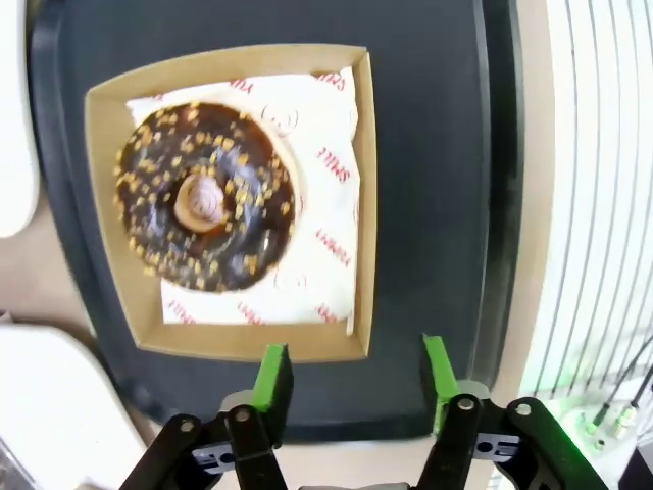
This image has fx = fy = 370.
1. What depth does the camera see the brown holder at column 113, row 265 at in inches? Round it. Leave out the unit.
7
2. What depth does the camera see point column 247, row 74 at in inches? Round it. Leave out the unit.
6
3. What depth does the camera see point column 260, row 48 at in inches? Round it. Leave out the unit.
5
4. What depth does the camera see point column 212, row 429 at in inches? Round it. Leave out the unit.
4
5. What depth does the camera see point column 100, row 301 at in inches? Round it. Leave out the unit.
9
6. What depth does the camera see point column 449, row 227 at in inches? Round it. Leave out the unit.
7
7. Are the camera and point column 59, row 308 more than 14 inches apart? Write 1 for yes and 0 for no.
0
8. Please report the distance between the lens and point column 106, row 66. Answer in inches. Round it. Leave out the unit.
6
